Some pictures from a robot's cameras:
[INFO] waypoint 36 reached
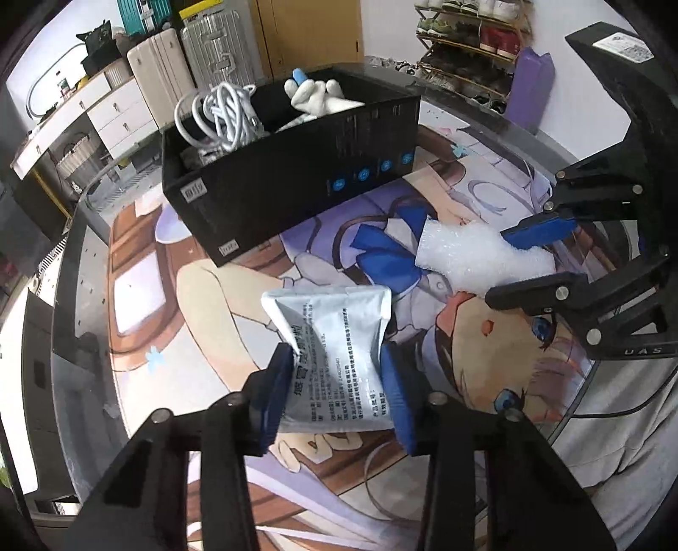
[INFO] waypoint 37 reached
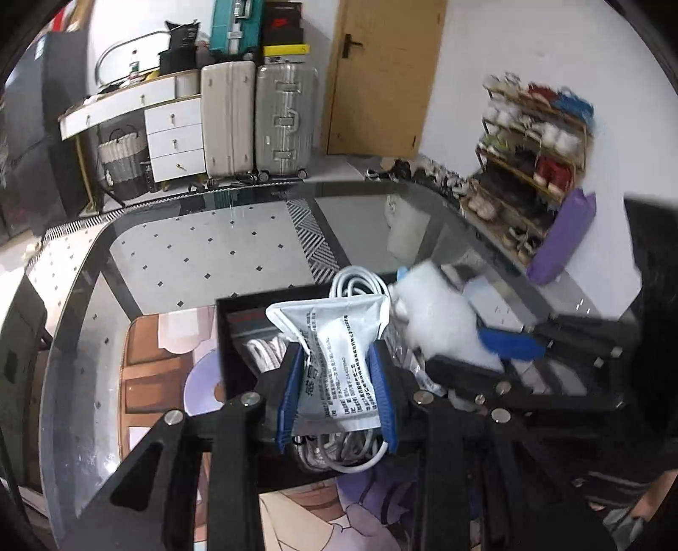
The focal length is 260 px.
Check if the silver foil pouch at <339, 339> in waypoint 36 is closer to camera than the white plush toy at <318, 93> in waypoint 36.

Yes.

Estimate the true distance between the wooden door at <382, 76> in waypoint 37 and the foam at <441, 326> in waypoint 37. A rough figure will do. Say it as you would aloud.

Eighty-seven inches.

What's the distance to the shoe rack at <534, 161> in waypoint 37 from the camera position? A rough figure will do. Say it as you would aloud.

Forty inches.

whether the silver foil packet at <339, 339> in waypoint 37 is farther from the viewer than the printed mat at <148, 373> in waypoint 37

No.

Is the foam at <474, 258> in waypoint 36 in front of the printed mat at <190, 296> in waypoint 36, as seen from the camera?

Yes.

